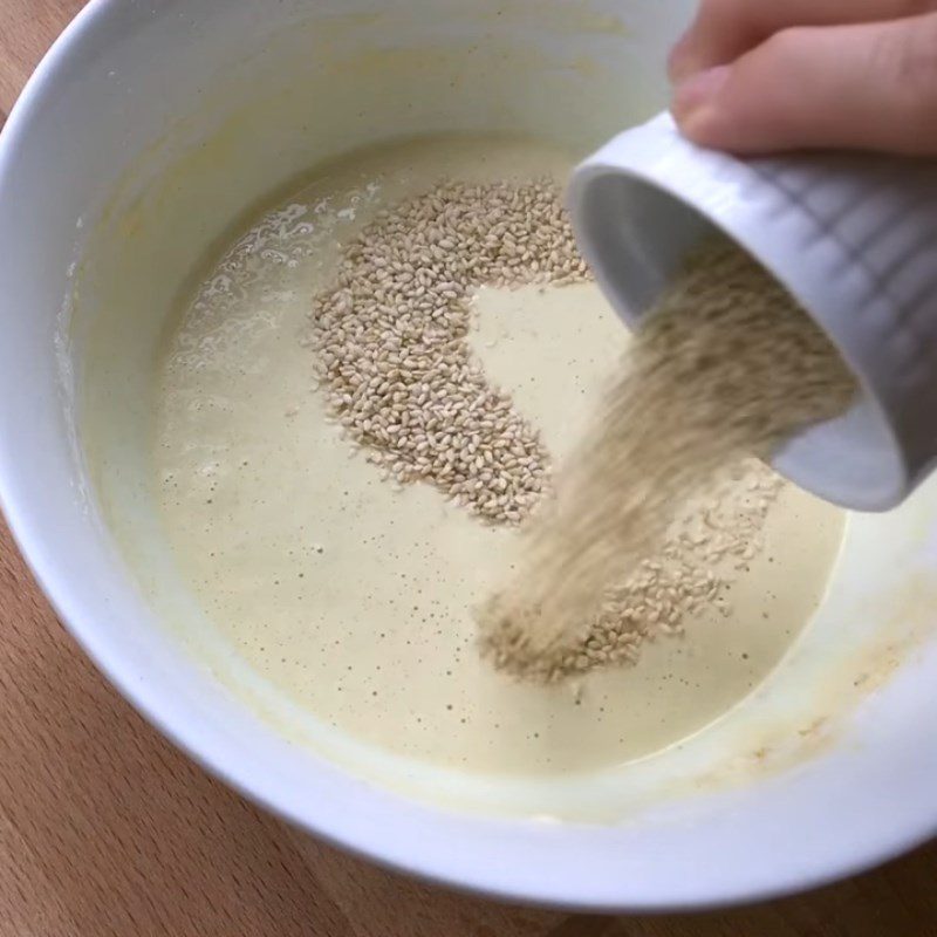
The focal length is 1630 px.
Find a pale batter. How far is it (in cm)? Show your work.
Position in the image: (408, 549)
Edge pixels: (192, 301), (670, 741)
Apparent span = √((670 − 192)² + (741 − 301)²) = 650 px
Real span ≈ 13.3 cm
Depth = focal length × real span / apparent span = 1630 × 13.3 / 650 = 33.4 cm
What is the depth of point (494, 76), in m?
0.36
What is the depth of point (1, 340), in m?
0.28
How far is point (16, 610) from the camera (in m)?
0.31
